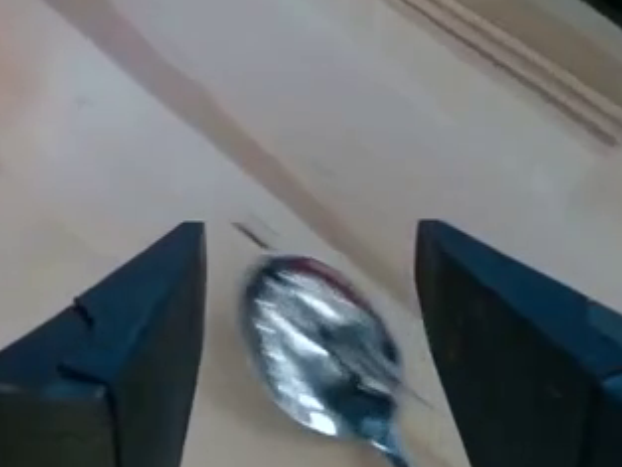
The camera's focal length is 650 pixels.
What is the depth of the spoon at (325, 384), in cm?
16.2
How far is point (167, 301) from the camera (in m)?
0.076
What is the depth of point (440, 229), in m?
0.101
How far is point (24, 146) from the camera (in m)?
0.183
